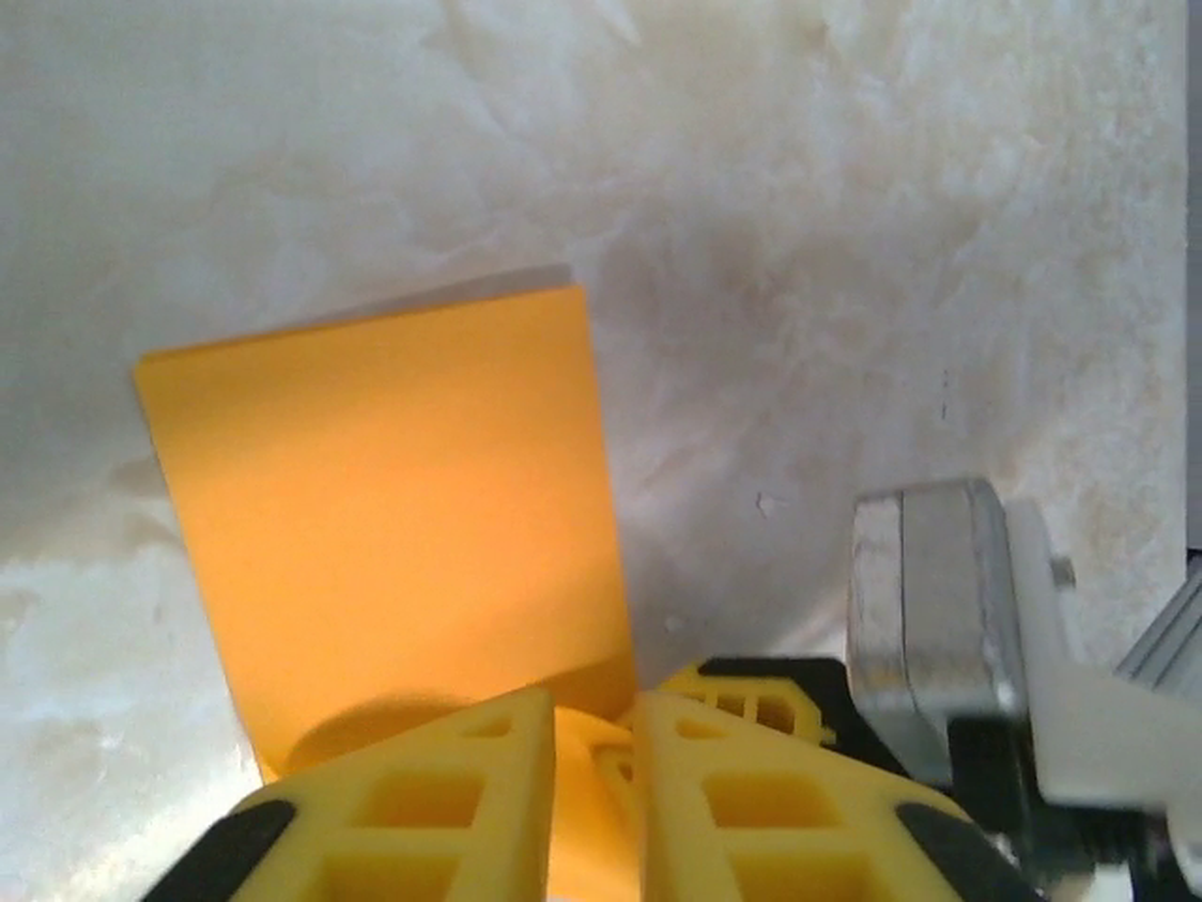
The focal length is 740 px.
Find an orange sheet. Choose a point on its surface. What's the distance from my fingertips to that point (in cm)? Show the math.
Where the fingertips would meet: pixel (594, 727), depth: about 9.4 cm
Orange sheet: pixel (389, 483), depth: about 16.3 cm
Ahead = object depth - fingertip depth = 16.3 - 9.4 = 6.9 cm
Right of the fingertips: about -4.5 cm
Down from the fingertips: about -2.8 cm
Total distance = sqrt(ahead^2 + right^2 + down^2) = sqrt(6.9^2 + (-4.5)^2 + (-2.8)^2) = 8.7 cm
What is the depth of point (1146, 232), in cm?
43.7
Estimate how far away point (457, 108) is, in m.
0.165
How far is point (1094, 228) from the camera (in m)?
0.389
